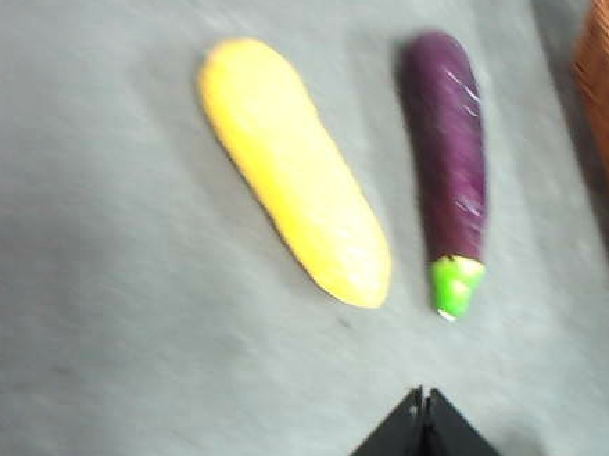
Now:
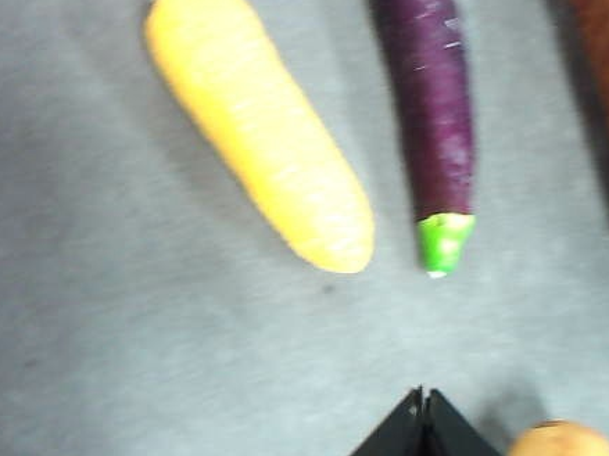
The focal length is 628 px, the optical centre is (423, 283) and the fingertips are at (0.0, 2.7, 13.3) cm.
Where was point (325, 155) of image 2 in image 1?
[351, 198]
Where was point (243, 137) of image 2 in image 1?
[278, 178]
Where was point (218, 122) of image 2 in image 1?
[257, 163]
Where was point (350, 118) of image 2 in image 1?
[373, 173]
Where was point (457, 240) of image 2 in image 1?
[467, 285]
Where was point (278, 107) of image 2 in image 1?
[312, 152]
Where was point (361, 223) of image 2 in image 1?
[380, 261]
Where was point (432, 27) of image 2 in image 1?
[454, 95]
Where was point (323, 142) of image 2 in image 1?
[350, 186]
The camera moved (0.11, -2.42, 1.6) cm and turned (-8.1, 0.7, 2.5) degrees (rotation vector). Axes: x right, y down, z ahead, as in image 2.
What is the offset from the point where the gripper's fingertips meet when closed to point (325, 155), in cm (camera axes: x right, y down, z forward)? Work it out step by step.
In image 1: (351, 198)
Lens distortion: small
Corrected for the turn = (351, 198) rotated by (8.1, -0.7, -2.5) degrees = (335, 109)
Parallax in y = 109 - 155 = -46 px
Pixels from centre = 109 - 283 = -174 px
Depth = (focal length × move down - pixels from centre × move ahead) / parallax = (628 × (-2.42) - (-174) × 1.6) / (-46) = (-1519.76 - (-278.4)) / (-46) = -1241.36 / (-46) = 27.0 cm
Right of the camera = (x - centre x) × depth / focal length = (325 - 423) × 27.0 / 628 = -4.2 cm
Down from the camera = (y - centre y) × depth / focal length = (155 - 283) × 27.0 / 628 = -5.5 cm
Offset = (right, down, depth) - fingertips = (-4.2, -5.5, 27.0) - (0.0, 2.7, 13.3) = (-4.2, -8.2, 13.7) cm
Between the fingers? no
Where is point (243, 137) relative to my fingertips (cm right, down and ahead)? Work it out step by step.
In image 1: (278, 178)
Lens distortion: small
Corrected for the turn = (278, 178) rotated by (8.1, -0.7, -2.5) degrees = (258, 90)
Parallax in y = 90 - 137 = -47 px
Pixels from centre = 90 - 283 = -193 px
Depth = (focal length × move down - pixels from centre × move ahead) / parallax = (628 × (-2.42) - (-193) × 1.6) / (-47) = (-1519.76 - (-308.8)) / (-47) = -1210.96 / (-47) = 25.8 cm
Right of the camera = (x - centre x) × depth / focal length = (243 - 423) × 25.8 / 628 = -7.4 cm
Down from the camera = (y - centre y) × depth / focal length = (137 - 283) × 25.8 / 628 = -6.0 cm
Offset = (right, down, depth) - fingertips = (-7.4, -6.0, 25.8) - (0.0, 2.7, 13.3) = (-7.4, -8.7, 12.5) cm
Between the fingers? no
